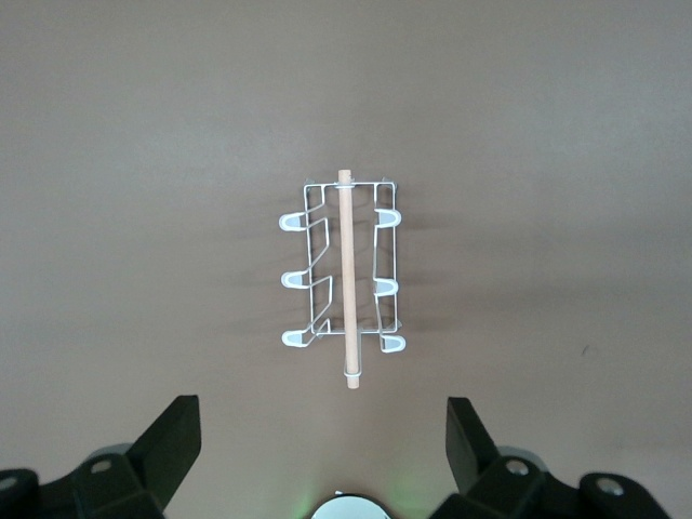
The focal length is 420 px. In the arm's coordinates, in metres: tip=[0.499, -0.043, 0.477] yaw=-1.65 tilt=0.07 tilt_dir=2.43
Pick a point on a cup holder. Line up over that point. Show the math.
Cup holder: pixel (344, 271)
Where the gripper would land: (351, 281)
Error right in the image ≈ -0.007 m
Error up in the image ≈ 0.010 m
Image right, in the arm's axes = (cos(yaw), sin(yaw)) = (cos(-1.65), sin(-1.65)) = (-0.079, -0.997)
Image up, in the arm's axes = (-sin(yaw), cos(yaw)) = (0.997, -0.079)
Move = error right · image right + error up · image up = -0.007 · (-0.079, -0.997) + 0.010 · (0.997, -0.079) = (0.011, 0.006) m
Target = tip + move = (0.499, -0.043) + (0.011, 0.006) = (0.510, -0.037) m
Distance to move = √(0.011² + 0.006²) = 0.013 m
Lined up to begin with (within 0.02 m)? 0.013 < 0.02, so yes
